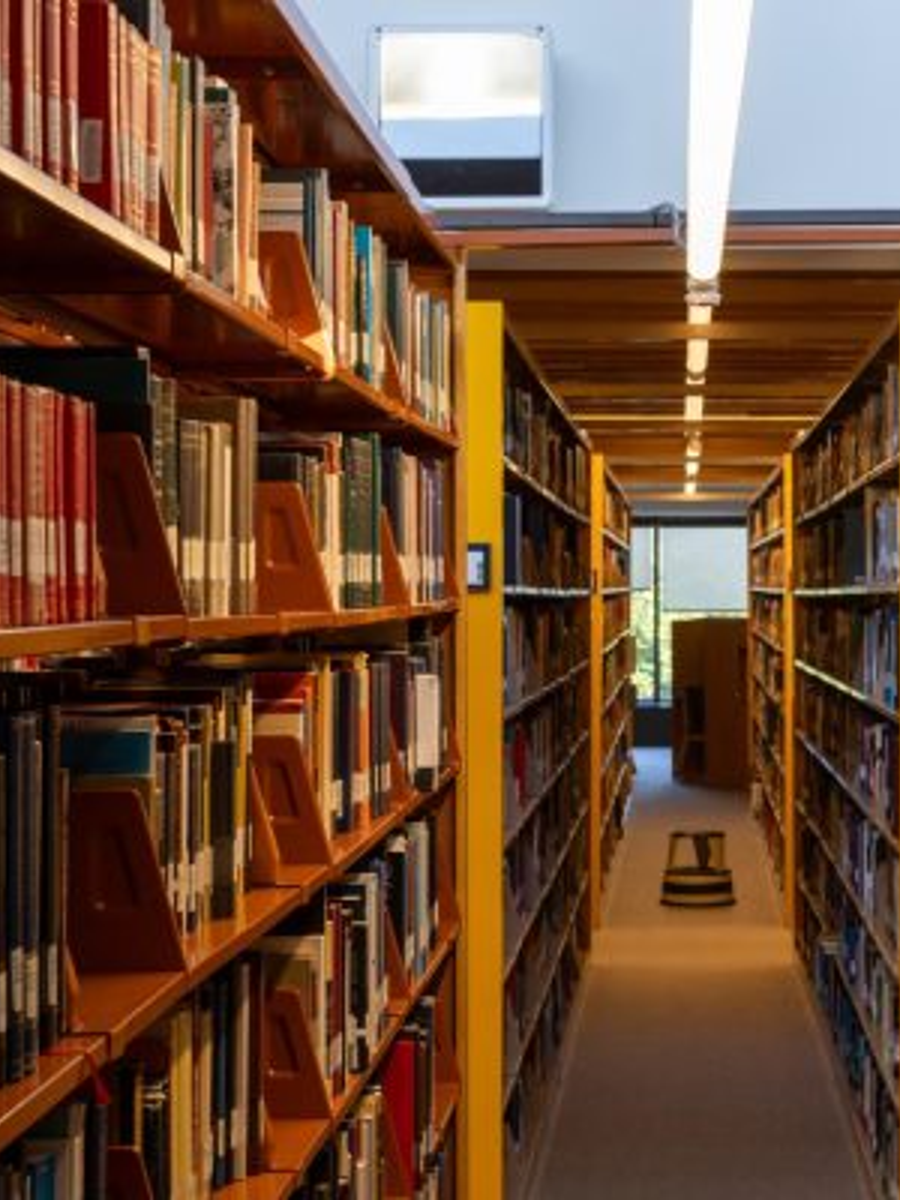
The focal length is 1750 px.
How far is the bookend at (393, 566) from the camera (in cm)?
343.8
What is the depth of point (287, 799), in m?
2.723
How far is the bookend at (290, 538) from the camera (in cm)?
269.3
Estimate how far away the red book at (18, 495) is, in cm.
154.4
